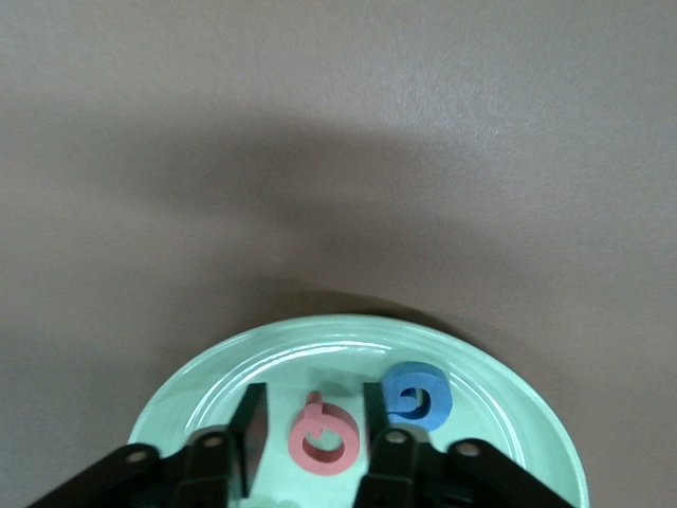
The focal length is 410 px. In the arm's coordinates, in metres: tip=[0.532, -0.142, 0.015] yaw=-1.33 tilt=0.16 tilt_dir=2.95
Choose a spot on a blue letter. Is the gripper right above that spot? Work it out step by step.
Blue letter: pixel (416, 394)
Spot straight below the gripper: (318, 381)
Error right in the picture ≈ 0.042 m
Error up in the picture ≈ -0.003 m
Picture right, in the arm's axes = (cos(yaw), sin(yaw)) = (cos(-1.33), sin(-1.33)) = (0.238, -0.971)
Picture up, in the arm's axes = (-sin(yaw), cos(yaw)) = (0.971, 0.238)
Move = error right × picture right + error up × picture up = 0.042 × (0.238, -0.971) + (-0.003) × (0.971, 0.238) = (0.007, -0.041) m
Target = tip + move = (0.532, -0.142) + (0.007, -0.041) = (0.539, -0.183) m
Length of the move = √(0.007² + (-0.041)²) = 0.042 m
Lined up (within 0.02 m)? 0.042 ≥ 0.02, so no
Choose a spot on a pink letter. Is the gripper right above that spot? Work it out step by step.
Pink letter: pixel (325, 440)
Spot straight below the gripper: (318, 381)
Error right in the picture ≈ 0.003 m
Error up in the picture ≈ -0.032 m
Picture right, in the arm's axes = (cos(yaw), sin(yaw)) = (cos(-1.33), sin(-1.33)) = (0.238, -0.971)
Picture up, in the arm's axes = (-sin(yaw), cos(yaw)) = (0.971, 0.238)
Move = error right × picture right + error up × picture up = 0.003 × (0.238, -0.971) + (-0.032) × (0.971, 0.238) = (-0.030, -0.011) m
Target = tip + move = (0.532, -0.142) + (-0.030, -0.011) = (0.502, -0.153) m
Length of the move = √((-0.030)² + (-0.011)²) = 0.032 m
Lined up (within 0.02 m)? 0.032 ≥ 0.02, so no
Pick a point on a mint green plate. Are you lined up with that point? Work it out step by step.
Mint green plate: pixel (508, 398)
Spot straight below the gripper: (318, 381)
Error right in the picture ≈ 0.080 m
Error up in the picture ≈ -0.002 m
Picture right, in the arm's axes = (cos(yaw), sin(yaw)) = (cos(-1.33), sin(-1.33)) = (0.238, -0.971)
Picture up, in the arm's axes = (-sin(yaw), cos(yaw)) = (0.971, 0.238)
Move = error right × picture right + error up × picture up = 0.080 × (0.238, -0.971) + (-0.002) × (0.971, 0.238) = (0.017, -0.078) m
Target = tip + move = (0.532, -0.142) + (0.017, -0.078) = (0.549, -0.220) m
Length of the move = √(0.017² + (-0.078)²) = 0.080 m
Lined up (within 0.02 m)? 0.080 ≥ 0.02, so no
